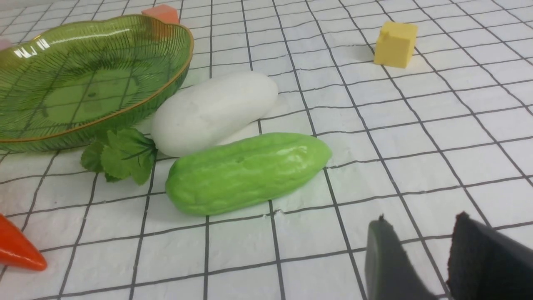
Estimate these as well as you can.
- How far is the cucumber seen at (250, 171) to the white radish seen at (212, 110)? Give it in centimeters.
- Approx. 8.2 centimeters.
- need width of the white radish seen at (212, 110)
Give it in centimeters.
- Approx. 5.4 centimeters.
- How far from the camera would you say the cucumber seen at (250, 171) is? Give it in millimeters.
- Approx. 261 millimeters.
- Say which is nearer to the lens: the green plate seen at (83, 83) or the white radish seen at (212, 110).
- The white radish.
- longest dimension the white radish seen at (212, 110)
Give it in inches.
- Approx. 4.9 inches.
